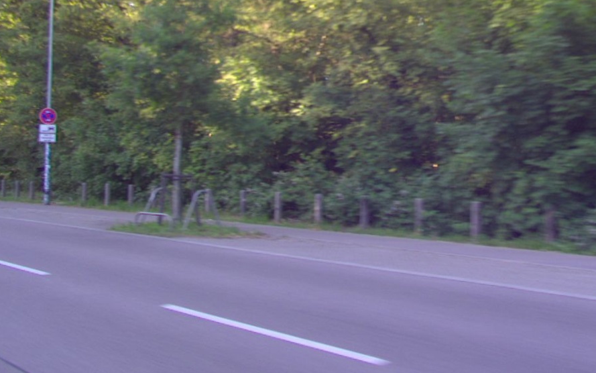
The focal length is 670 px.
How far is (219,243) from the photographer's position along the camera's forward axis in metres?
12.9

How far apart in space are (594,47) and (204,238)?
8.34 meters

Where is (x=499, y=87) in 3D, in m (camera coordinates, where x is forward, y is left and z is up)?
(11.73, -3.66, 1.74)

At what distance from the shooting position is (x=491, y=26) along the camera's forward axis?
15243 mm

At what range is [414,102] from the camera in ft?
63.3

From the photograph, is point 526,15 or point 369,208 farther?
point 369,208

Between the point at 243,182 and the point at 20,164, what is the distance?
2199 cm

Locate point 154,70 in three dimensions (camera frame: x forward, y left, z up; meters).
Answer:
(14.71, 2.97, 2.39)

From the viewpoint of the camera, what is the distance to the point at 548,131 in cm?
1196

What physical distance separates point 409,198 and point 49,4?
21.7 metres

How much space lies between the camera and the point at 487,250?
11567 millimetres

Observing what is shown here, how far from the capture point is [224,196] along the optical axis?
20733mm

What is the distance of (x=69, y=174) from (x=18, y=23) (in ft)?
29.3

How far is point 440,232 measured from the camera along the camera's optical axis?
45.5 ft

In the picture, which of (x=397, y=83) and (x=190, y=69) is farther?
(x=397, y=83)

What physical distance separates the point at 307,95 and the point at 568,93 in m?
9.17

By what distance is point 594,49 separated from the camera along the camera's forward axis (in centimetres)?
1185

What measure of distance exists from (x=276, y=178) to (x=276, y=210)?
292 cm

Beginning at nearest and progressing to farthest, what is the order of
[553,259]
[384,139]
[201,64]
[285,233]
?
[553,259]
[201,64]
[285,233]
[384,139]

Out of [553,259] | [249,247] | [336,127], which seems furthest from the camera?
[336,127]

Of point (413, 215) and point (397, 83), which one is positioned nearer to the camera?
point (413, 215)

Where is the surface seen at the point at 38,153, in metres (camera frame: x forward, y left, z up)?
(33.32, 11.86, 1.54)

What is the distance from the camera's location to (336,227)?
16306mm
